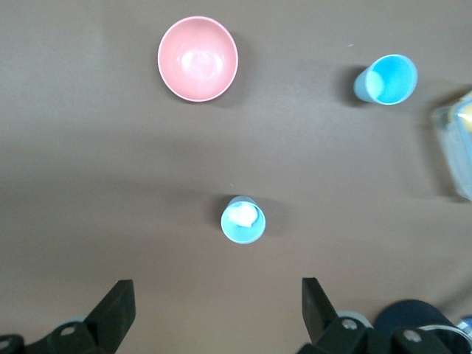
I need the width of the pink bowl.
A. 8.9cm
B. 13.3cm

B. 13.3cm

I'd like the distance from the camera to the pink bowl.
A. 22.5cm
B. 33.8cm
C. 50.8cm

C. 50.8cm

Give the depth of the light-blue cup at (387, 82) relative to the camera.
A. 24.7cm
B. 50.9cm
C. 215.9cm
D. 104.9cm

B. 50.9cm

